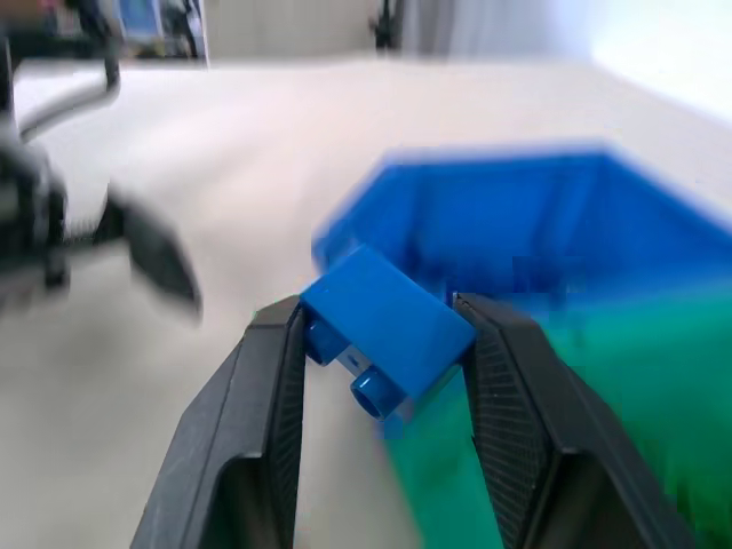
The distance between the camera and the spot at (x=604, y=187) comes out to 26.2 centimetres.
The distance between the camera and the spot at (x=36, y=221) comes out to 17.6 centimetres.
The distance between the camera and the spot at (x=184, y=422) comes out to 6.3 centimetres.
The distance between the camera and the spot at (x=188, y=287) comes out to 17.0 centimetres.
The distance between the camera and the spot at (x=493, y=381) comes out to 7.5 centimetres.
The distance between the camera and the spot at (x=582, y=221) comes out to 27.5 centimetres.
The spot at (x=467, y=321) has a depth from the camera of 8.7 centimetres.
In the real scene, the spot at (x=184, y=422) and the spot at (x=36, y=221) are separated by 15.9 centimetres, point to point.
